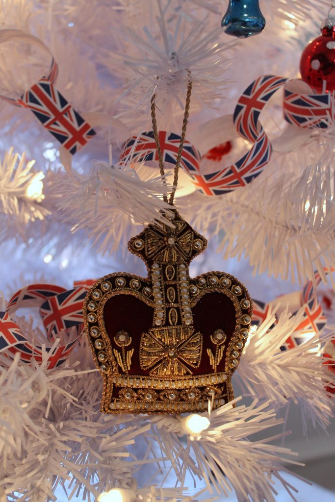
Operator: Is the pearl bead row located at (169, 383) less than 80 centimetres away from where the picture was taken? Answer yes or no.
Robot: yes
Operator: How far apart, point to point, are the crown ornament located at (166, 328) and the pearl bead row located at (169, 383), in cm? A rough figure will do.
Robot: As the crow flies, the crown ornament located at (166, 328) to the pearl bead row located at (169, 383) is 3 centimetres.
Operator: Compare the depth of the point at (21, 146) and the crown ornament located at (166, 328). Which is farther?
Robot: For the point at (21, 146) versus the crown ornament located at (166, 328), the deeper object is the point at (21, 146).
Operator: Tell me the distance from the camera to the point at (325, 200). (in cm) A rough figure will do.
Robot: The distance between the lens and the point at (325, 200) is 43 centimetres.
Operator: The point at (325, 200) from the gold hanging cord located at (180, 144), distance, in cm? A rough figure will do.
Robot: Measured in 3D, the distance from the point at (325, 200) to the gold hanging cord located at (180, 144) is 9 centimetres.
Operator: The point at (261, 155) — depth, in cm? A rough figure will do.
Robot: The point at (261, 155) sits 47 centimetres from the camera.
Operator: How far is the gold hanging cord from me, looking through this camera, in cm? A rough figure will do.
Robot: In camera coordinates, the gold hanging cord has a depth of 42 centimetres.
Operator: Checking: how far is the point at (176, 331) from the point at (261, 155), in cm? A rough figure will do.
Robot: The segment joining the point at (176, 331) and the point at (261, 155) has a length of 12 centimetres.
